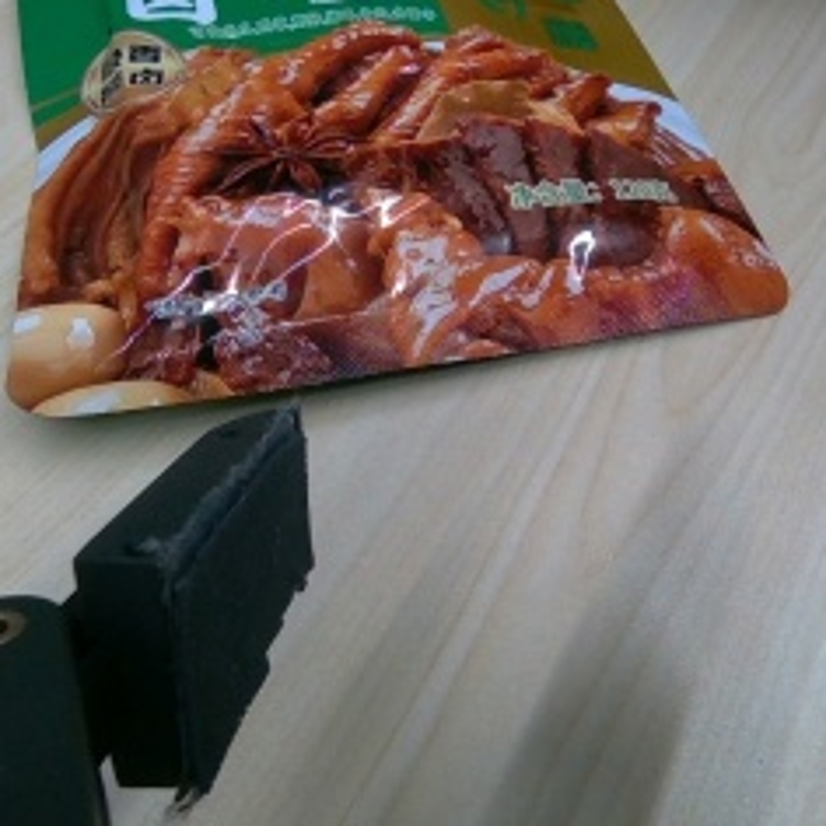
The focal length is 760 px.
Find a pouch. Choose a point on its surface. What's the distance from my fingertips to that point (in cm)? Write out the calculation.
Where the fingertips would meet: pixel (582, 456), depth ≈ 11.4 cm
Pouch: pixel (390, 197), depth ≈ 16.4 cm
Forward = object depth - fingertip depth = 16.4 - 11.4 = 5.0 cm
Right of the fingertips ≈ -3.7 cm
Down from the fingertips ≈ -5.3 cm
Total distance = sqrt(forward^2 + right^2 + down^2) = sqrt(5.0^2 + (-3.7)^2 + (-5.3)^2) = 8.2 cm
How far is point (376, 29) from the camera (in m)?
0.19
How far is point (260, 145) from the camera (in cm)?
16.6
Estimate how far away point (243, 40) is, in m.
0.18
